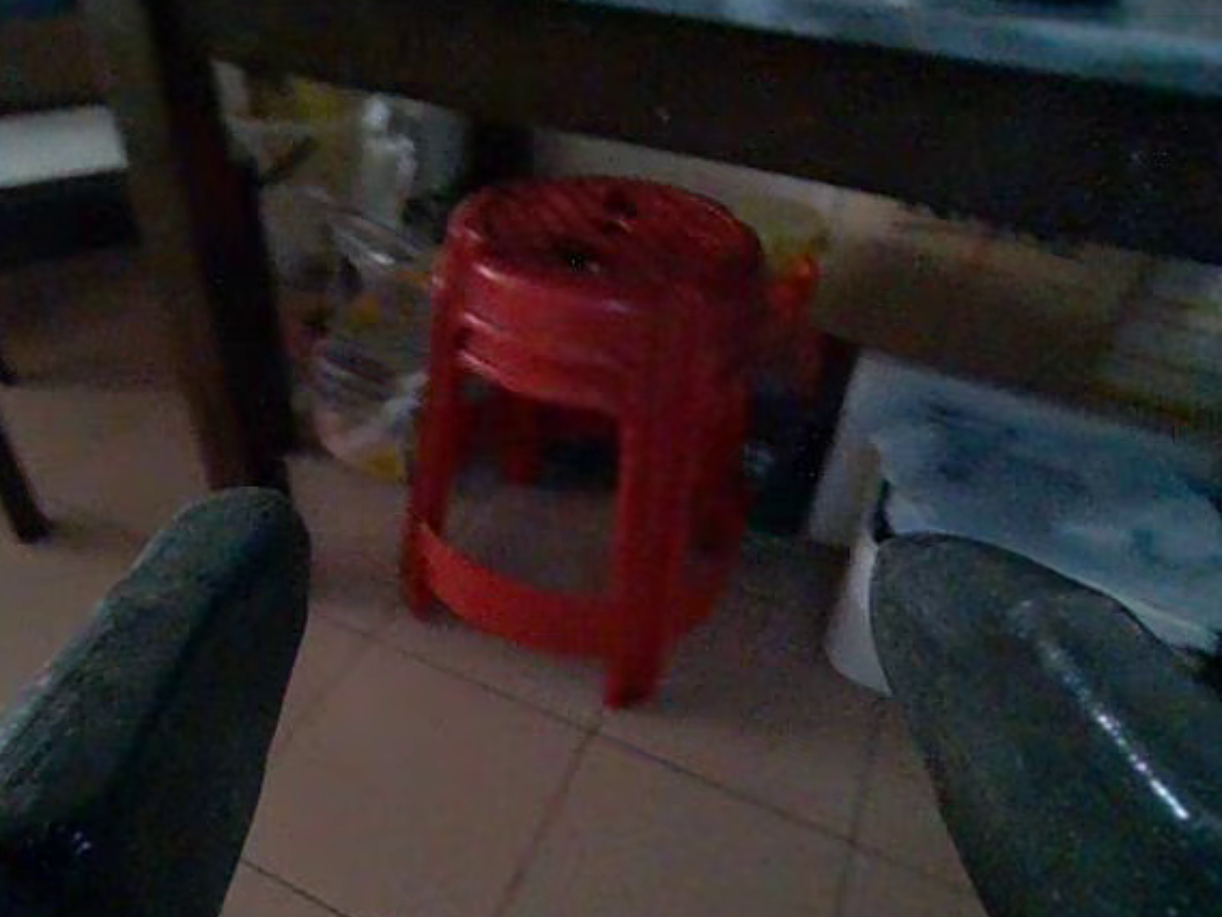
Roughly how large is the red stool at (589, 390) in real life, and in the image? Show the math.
True span ~ 48.8 cm
Opposite edges: (560, 651), (614, 179)
Span in the image = sqrt((614 - 560)**2 + (651 - 179)**2) = 475 px
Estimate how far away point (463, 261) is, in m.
0.773
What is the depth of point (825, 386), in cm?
106.4
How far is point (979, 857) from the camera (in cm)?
8.0
